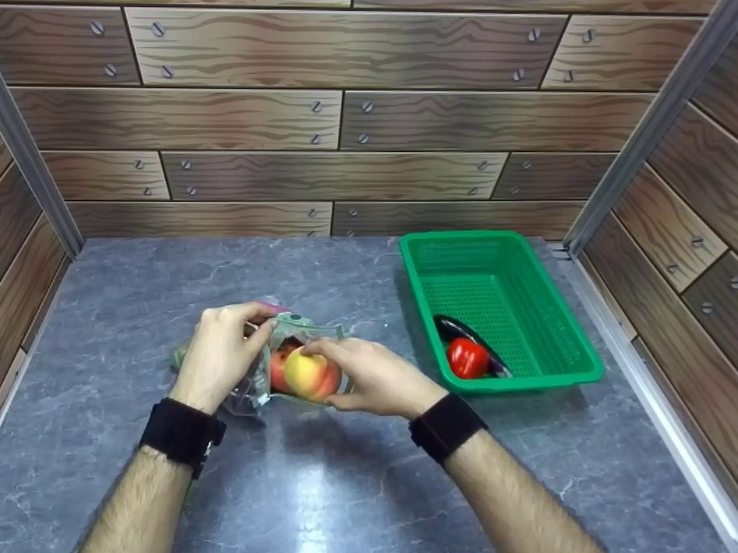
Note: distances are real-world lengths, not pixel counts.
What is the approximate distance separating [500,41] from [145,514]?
83.3cm

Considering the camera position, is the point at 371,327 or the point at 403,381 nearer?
the point at 403,381

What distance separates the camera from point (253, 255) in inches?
37.02

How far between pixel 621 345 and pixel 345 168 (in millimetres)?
672

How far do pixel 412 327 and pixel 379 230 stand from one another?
0.265m

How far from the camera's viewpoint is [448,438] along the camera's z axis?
0.505 metres

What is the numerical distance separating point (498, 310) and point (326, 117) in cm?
52.3

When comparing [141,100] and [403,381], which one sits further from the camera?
[141,100]

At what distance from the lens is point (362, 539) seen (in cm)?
61.2

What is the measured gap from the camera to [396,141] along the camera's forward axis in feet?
2.777

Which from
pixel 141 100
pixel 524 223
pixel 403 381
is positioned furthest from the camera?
pixel 524 223

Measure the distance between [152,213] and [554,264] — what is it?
921 mm

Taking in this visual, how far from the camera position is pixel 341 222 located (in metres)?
0.985

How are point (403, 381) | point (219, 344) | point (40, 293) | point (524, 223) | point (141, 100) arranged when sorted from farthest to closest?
point (524, 223) → point (40, 293) → point (141, 100) → point (403, 381) → point (219, 344)

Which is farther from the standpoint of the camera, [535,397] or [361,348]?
[535,397]

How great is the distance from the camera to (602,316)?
3.268 feet

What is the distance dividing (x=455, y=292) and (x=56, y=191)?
0.866 meters

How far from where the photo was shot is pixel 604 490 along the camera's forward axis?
72.3 cm

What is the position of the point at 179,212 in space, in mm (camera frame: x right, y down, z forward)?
(-424, -145, 902)

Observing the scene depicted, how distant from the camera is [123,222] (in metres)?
0.894

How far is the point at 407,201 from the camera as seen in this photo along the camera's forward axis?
3.148 ft

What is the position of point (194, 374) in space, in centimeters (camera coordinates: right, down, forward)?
(-19.5, 11.1, 45.7)

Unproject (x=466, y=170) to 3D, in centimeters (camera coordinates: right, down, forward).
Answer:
(20.2, -22.5, 92.9)
